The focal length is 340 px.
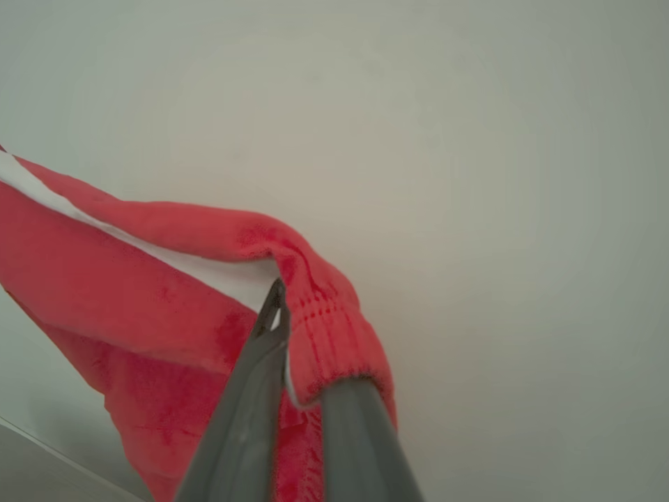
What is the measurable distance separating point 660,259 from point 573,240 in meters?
0.04

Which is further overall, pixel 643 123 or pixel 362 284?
pixel 362 284

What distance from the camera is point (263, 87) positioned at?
0.27 metres

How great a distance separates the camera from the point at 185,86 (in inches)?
11.64

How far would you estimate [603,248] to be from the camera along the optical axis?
0.21 meters

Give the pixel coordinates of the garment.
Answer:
[111, 292]

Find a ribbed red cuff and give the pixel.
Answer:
[333,335]

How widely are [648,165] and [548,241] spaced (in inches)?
2.42

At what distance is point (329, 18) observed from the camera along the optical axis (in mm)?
238

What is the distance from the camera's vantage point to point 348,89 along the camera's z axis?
244mm

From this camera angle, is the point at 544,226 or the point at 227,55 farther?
the point at 227,55

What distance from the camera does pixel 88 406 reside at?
0.52 meters

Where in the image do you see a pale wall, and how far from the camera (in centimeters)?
(493, 208), 22.6 centimeters

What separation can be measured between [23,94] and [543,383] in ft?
2.03

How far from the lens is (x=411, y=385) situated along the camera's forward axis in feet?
0.91

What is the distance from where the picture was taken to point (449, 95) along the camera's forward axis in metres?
0.22

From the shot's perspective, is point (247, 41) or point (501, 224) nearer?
point (501, 224)

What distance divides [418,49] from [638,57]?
115 mm

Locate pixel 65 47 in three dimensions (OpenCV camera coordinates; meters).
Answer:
(-0.281, -0.214, 0.343)

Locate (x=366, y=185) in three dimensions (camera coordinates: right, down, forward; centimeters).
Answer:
(2.3, -4.8, 25.4)
